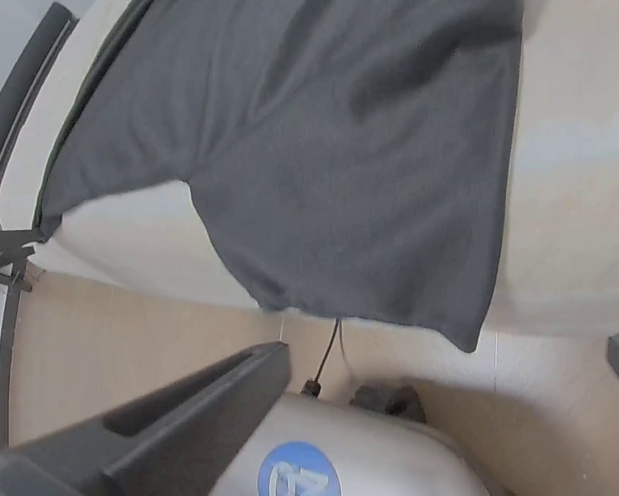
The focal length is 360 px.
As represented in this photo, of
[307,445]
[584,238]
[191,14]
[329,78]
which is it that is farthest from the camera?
[307,445]

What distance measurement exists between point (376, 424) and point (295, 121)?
12.05 inches

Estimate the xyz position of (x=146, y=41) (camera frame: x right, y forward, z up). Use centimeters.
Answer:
(-19.1, 36.0, 20.8)

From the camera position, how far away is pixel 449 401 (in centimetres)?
50.1

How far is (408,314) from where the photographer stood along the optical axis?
0.496ft

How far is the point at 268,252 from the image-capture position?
0.583 feet

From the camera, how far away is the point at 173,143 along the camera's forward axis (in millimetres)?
244

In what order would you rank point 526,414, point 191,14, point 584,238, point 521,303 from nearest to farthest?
point 584,238, point 521,303, point 191,14, point 526,414

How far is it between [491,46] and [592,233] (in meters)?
0.08

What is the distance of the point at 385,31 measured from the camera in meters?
0.14

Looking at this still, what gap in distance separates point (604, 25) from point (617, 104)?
0.113 feet

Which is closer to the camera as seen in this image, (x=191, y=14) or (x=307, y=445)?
(x=191, y=14)

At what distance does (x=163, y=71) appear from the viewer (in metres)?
0.29

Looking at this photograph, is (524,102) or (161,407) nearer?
(161,407)

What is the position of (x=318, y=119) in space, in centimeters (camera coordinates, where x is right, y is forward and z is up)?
(0.2, 15.1, 5.4)

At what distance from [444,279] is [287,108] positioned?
0.335 ft

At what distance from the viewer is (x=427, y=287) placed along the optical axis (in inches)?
5.40

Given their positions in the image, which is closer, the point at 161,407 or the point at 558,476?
the point at 161,407

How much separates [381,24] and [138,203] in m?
0.21

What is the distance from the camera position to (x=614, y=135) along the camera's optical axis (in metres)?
0.08

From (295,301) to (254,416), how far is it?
0.314 feet

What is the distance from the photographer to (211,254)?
23.6cm

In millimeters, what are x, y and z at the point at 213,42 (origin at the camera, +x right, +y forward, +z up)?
(-80, 250, 145)
